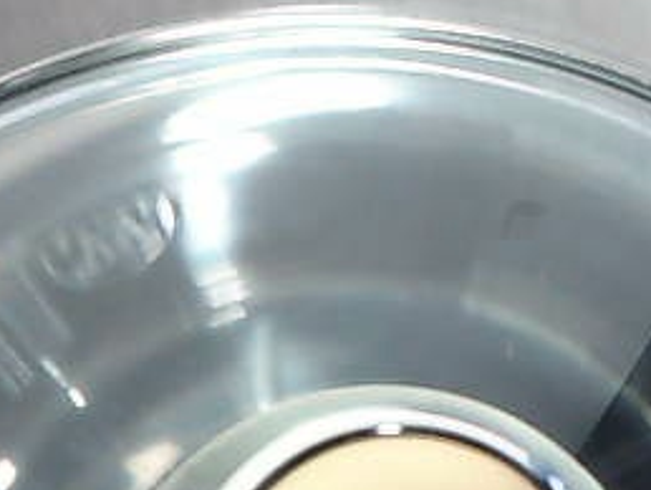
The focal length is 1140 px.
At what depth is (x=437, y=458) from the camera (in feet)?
0.347

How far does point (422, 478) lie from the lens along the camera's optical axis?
0.345 feet

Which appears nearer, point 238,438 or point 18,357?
point 238,438

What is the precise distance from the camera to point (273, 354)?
200 mm

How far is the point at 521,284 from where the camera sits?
0.193m

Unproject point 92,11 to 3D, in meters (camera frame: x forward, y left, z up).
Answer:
(0.389, 0.077, 0.077)

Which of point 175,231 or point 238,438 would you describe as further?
point 175,231

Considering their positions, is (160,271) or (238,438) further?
(160,271)

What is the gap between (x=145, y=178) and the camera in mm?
186

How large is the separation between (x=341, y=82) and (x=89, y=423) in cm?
7.2

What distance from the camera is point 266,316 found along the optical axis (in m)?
0.198

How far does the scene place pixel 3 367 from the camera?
18.8 cm

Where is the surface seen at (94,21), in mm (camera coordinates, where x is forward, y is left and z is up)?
(387, 75, 73)

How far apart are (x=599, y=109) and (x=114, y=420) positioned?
97mm

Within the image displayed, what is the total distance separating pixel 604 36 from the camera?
0.384m

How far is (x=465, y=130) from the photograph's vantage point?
187mm

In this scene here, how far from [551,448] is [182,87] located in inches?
3.76

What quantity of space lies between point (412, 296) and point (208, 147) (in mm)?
43

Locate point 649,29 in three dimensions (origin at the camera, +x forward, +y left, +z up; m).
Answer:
(0.385, -0.109, 0.073)

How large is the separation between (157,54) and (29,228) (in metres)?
0.034

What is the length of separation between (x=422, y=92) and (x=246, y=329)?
0.051m
